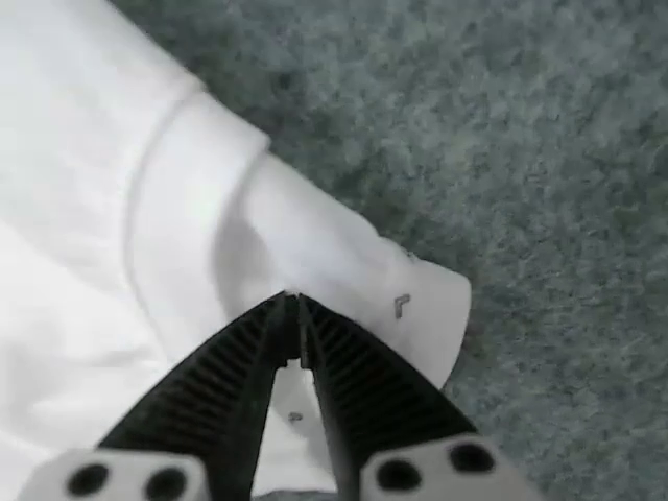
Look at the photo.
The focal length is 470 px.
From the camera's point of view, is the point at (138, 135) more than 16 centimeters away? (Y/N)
N
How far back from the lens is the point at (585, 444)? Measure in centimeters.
16 centimeters
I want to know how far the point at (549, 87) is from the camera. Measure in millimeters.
110 millimeters
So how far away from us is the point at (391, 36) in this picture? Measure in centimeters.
11 centimeters
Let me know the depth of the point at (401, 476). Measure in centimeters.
7 centimeters
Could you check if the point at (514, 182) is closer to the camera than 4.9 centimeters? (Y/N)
N
